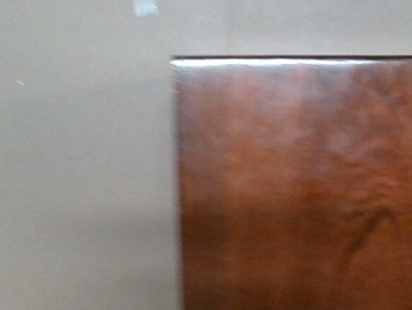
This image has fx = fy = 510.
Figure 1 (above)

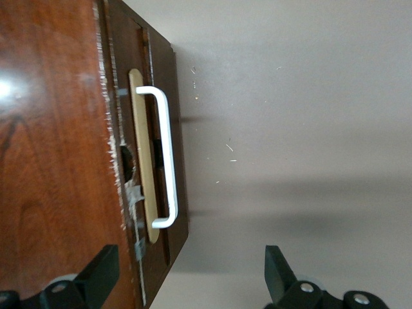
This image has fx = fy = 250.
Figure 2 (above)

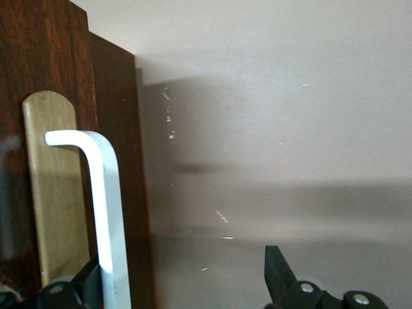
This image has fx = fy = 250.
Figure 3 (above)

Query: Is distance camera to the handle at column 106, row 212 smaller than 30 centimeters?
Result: Yes.
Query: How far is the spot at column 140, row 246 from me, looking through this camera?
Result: 26.9 centimeters.
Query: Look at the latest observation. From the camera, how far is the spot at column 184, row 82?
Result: 26.0 centimeters.
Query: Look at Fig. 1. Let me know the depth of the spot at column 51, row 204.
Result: 60.7 centimeters.
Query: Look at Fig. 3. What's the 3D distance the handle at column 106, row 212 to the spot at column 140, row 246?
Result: 16.7 centimeters.
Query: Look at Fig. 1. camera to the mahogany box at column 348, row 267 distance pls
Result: 37.7 centimeters.
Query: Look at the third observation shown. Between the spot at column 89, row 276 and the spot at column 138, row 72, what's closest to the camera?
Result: The spot at column 89, row 276.
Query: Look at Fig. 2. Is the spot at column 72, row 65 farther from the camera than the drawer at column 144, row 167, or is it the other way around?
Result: The drawer at column 144, row 167.
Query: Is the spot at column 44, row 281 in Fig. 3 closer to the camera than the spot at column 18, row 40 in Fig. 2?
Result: Yes.
